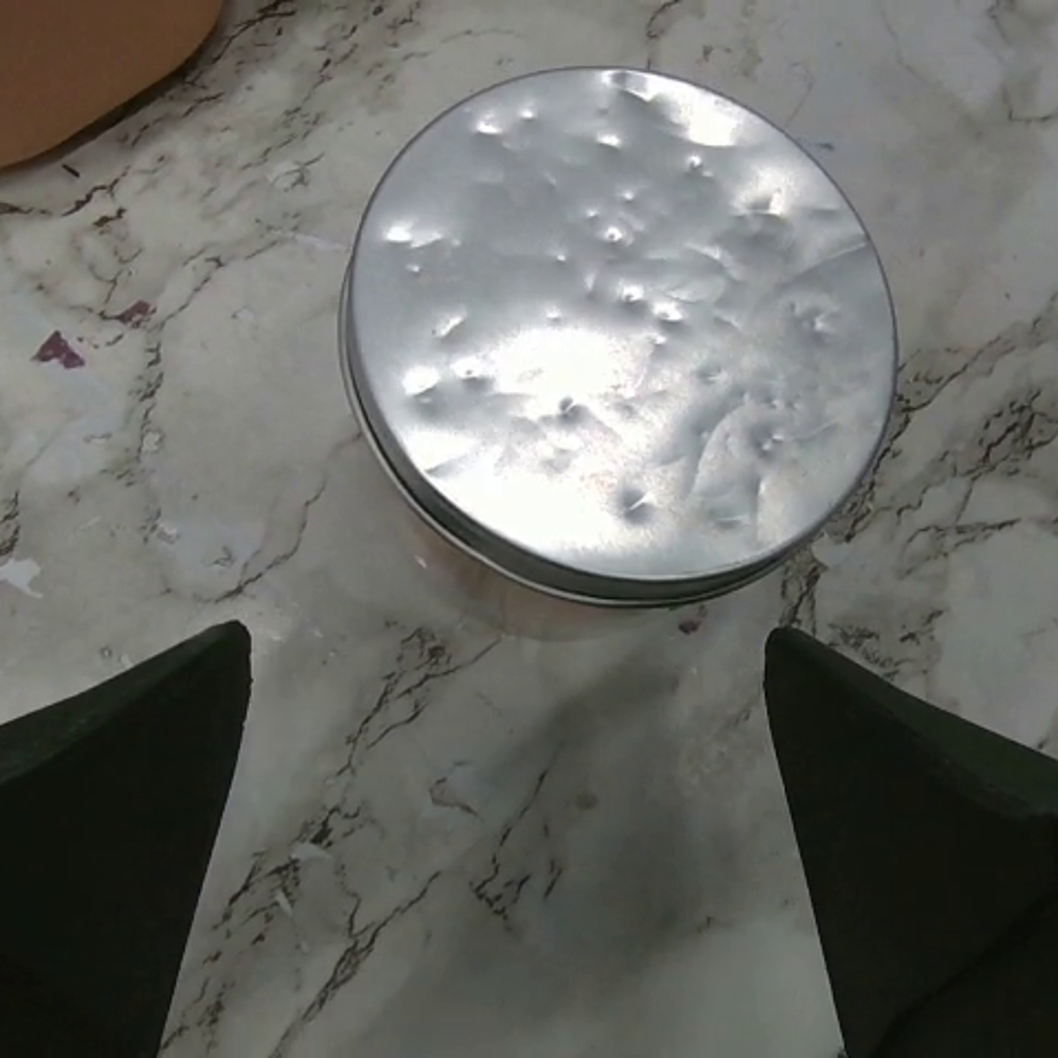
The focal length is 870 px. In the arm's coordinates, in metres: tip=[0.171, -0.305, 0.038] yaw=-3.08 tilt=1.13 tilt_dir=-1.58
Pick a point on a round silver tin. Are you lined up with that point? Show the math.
Round silver tin: pixel (618, 320)
Where the gripper would land if it went straight down: (490, 666)
Error right in the picture: about 0.011 m
Error up in the picture: about 0.041 m
Picture right, in the arm's axes = (cos(yaw), sin(yaw)) = (cos(-3.08), sin(-3.08)) = (-0.998, -0.062)
Picture up, in the arm's axes = (-sin(yaw), cos(yaw)) = (0.062, -0.998)
Move = error right * picture right + error up * picture up = 0.011 * (-0.998, -0.062) + 0.041 * (0.062, -0.998) = (-0.008, -0.042) m
New position = tip + move = (0.171, -0.305) + (-0.008, -0.042) = (0.163, -0.347) m
Distance to move = sqrt((-0.008)^2 + (-0.042)^2) = 0.043 m
Lined up (within 0.02 m)? 0.043 >= 0.02, so no
